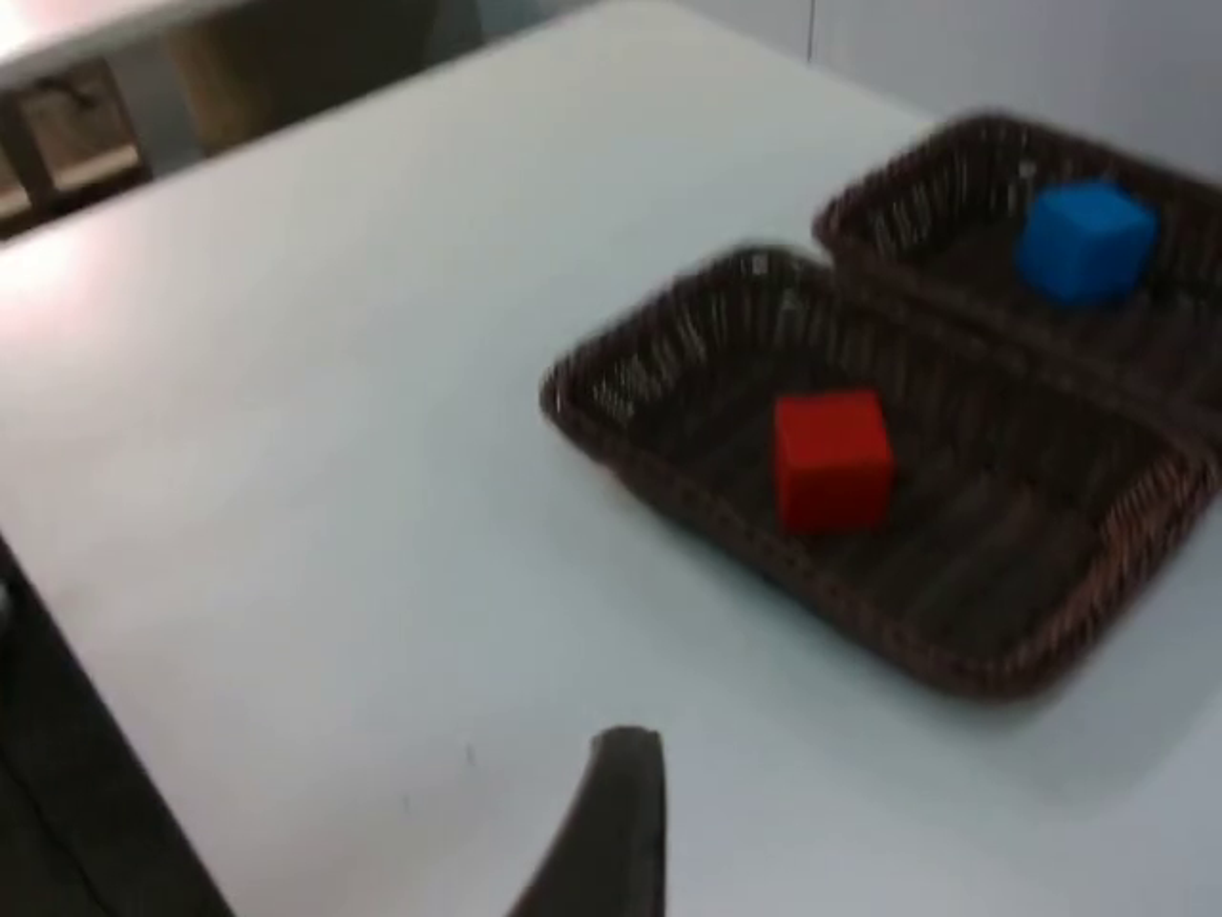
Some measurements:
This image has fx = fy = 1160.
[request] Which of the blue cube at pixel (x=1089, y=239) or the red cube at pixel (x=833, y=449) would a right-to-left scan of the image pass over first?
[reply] The blue cube
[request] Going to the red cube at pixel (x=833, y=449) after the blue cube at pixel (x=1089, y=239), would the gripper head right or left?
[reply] Left
